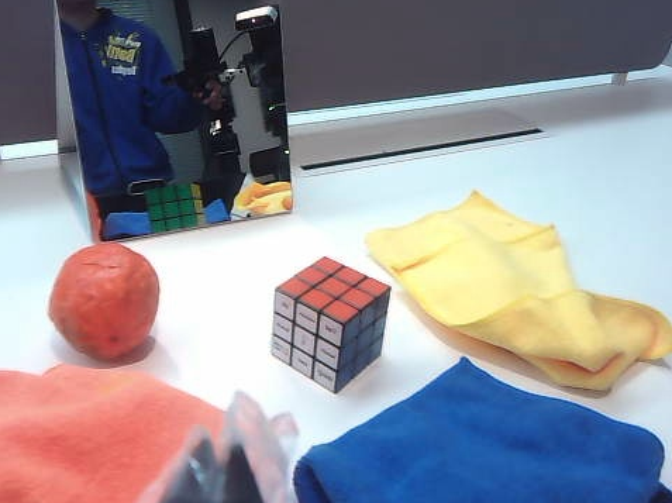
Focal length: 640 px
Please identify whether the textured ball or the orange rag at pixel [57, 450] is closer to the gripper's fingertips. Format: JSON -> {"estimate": "orange rag"}
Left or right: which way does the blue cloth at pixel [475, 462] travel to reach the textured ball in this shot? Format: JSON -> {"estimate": "left"}
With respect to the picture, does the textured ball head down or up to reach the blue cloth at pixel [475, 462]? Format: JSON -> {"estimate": "down"}
